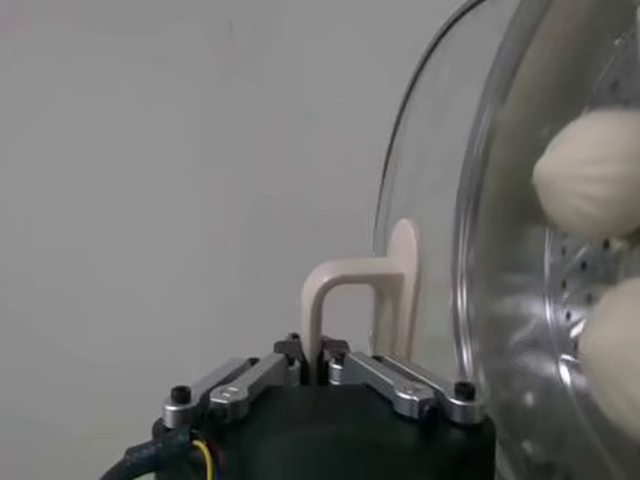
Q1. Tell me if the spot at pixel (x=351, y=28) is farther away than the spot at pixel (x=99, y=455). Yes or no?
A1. no

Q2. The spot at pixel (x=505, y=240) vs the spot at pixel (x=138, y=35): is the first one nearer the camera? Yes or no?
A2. yes

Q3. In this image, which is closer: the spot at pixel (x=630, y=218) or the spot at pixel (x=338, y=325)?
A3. the spot at pixel (x=630, y=218)

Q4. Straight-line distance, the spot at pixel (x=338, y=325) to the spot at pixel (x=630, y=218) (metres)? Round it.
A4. 0.36 metres

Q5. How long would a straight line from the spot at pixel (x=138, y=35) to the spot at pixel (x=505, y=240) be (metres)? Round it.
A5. 0.46 metres

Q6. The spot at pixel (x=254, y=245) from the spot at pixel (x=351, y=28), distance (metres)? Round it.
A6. 0.28 metres

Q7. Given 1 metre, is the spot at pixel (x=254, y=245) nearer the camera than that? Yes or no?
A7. yes

